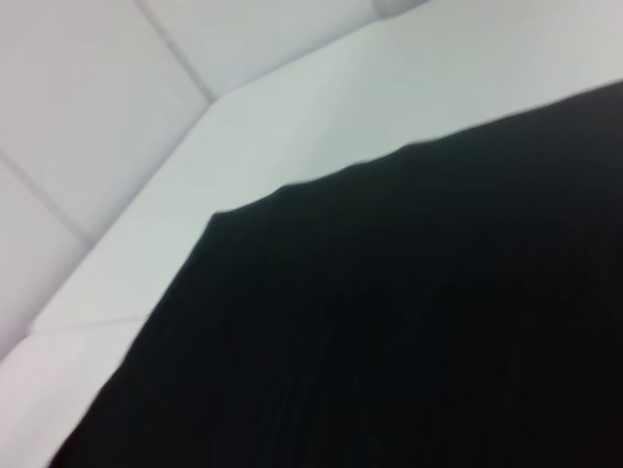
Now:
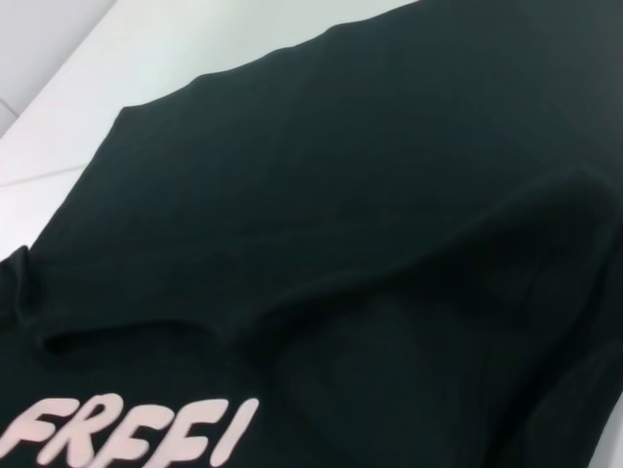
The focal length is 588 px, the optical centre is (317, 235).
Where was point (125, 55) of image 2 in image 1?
[197, 191]
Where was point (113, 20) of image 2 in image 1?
[185, 152]
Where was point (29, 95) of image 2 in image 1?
[105, 224]
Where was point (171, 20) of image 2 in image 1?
[242, 158]
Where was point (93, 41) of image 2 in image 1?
[167, 172]
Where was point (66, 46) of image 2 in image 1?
[141, 176]
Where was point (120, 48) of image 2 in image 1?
[193, 183]
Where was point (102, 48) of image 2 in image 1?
[175, 180]
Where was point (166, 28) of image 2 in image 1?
[238, 166]
